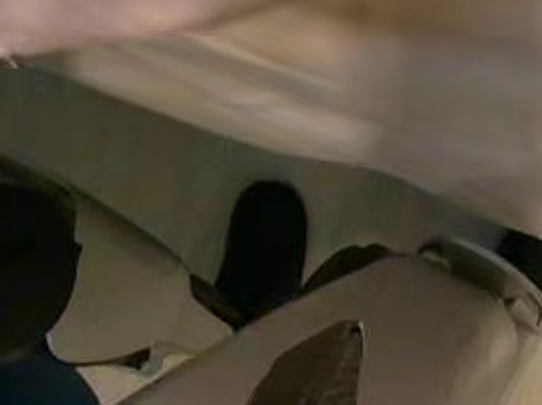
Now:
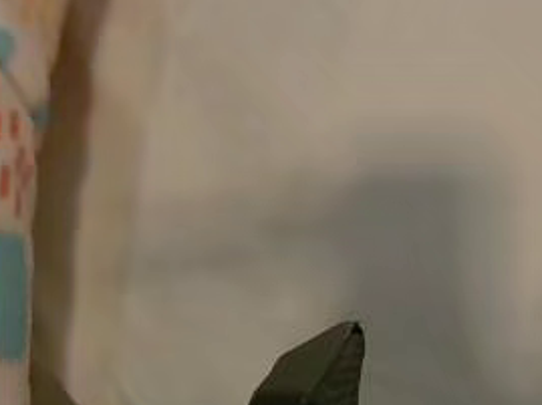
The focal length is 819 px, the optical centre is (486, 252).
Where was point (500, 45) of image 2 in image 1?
out of view
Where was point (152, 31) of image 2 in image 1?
out of view
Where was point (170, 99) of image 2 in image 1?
out of view
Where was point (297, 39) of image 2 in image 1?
out of view
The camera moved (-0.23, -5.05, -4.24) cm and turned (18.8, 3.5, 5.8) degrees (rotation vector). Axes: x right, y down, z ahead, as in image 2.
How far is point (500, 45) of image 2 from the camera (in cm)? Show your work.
In image 1: out of view, so can't triangulate
Depth by eye ≈ 23.8 cm
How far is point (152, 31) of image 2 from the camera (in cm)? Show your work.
In image 1: out of view, so can't triangulate
Depth by eye ≈ 26.7 cm
